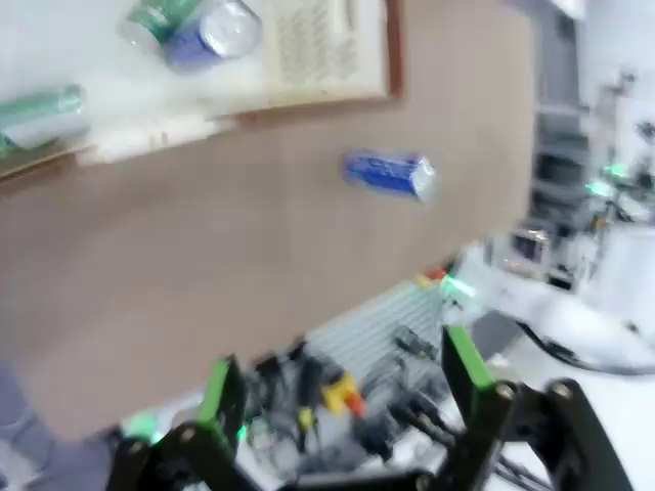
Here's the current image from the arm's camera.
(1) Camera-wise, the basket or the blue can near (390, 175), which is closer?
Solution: the basket
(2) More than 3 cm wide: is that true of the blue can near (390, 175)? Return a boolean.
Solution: true
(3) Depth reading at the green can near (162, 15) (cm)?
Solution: 29.6 cm
